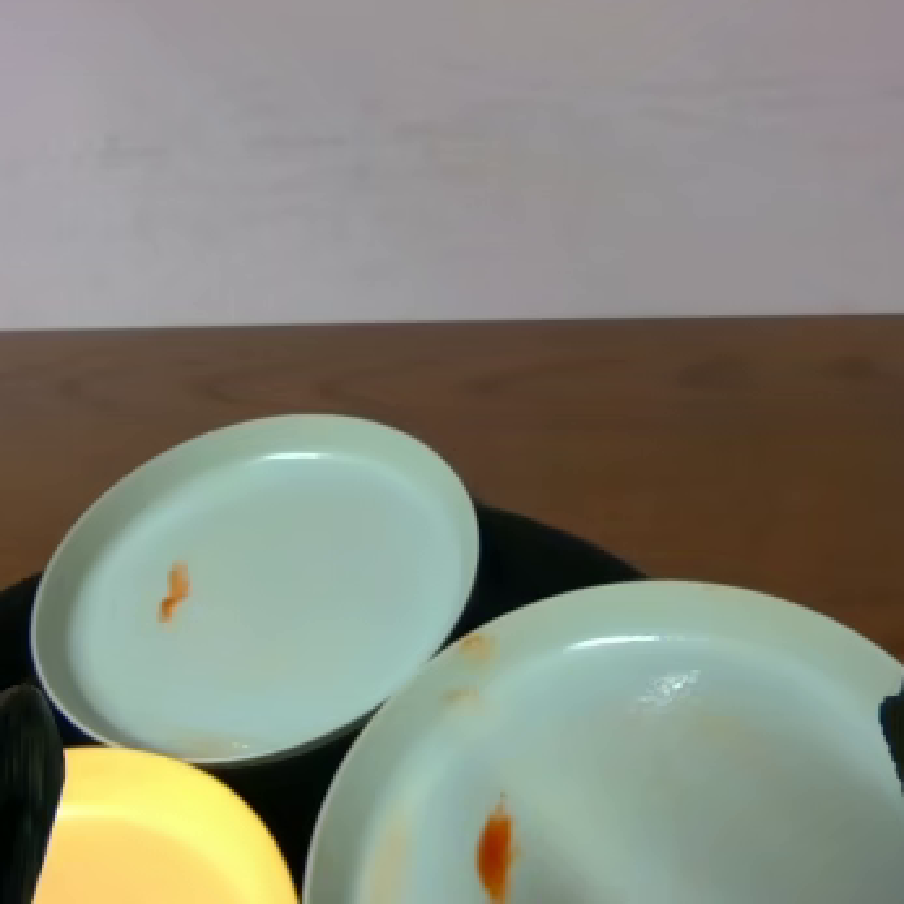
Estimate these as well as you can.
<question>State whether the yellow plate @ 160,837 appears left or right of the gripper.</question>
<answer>left</answer>
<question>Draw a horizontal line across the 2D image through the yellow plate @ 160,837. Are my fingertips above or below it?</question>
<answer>above</answer>
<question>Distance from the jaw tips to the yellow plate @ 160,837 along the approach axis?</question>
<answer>4.8 in</answer>
